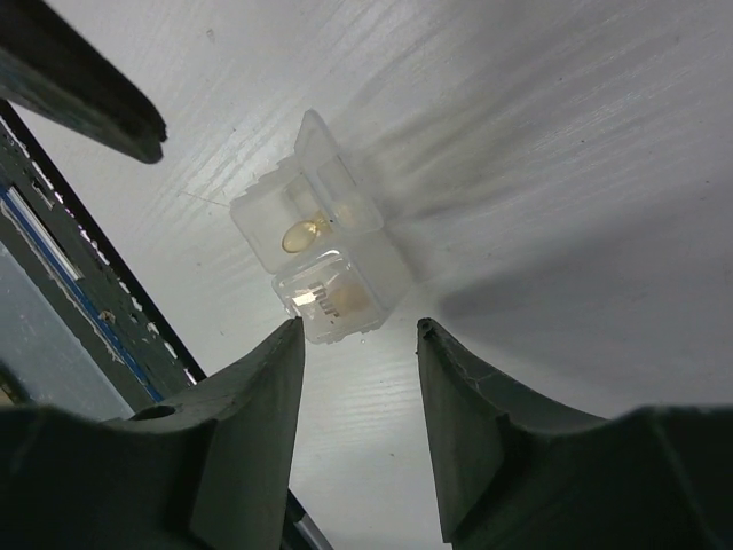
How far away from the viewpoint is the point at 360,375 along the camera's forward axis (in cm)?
18.9

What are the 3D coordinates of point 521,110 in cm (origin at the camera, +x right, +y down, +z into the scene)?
(3.8, -4.0, 10.9)

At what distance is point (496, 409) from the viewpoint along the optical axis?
7.5 centimetres

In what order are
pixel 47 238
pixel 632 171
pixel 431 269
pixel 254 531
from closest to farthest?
pixel 254 531
pixel 632 171
pixel 431 269
pixel 47 238

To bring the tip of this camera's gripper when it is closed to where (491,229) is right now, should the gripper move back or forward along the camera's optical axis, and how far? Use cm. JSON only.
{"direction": "back", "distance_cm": 2.2}

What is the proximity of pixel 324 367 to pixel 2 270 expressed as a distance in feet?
1.022

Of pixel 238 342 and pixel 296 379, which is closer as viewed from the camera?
pixel 296 379

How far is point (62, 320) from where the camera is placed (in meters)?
0.335

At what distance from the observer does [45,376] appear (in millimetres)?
428

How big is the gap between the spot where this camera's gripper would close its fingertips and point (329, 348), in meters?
0.046

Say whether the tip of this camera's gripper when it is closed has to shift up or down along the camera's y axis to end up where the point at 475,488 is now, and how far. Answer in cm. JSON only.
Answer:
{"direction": "down", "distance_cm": 1.7}

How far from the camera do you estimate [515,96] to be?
0.354 ft

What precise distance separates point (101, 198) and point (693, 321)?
0.845 ft

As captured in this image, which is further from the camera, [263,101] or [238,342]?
[238,342]

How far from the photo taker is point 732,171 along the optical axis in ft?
0.305

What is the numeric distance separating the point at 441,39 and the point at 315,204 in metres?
0.062

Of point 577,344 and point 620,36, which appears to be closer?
point 620,36

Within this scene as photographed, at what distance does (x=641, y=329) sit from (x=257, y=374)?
0.327 feet

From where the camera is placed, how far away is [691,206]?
0.327ft

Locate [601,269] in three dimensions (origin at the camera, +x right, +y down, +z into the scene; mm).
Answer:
(62, -2, 116)

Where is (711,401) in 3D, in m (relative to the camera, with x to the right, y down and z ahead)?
(0.092, 0.033, 0.117)

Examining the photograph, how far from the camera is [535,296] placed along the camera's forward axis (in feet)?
0.426

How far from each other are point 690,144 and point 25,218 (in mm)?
351

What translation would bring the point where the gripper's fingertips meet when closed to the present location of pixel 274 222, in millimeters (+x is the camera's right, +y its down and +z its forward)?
(-30, -35, 6)

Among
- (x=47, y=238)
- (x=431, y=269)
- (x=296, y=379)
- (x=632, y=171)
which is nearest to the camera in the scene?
(x=632, y=171)

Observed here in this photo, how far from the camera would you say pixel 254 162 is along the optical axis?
163 millimetres
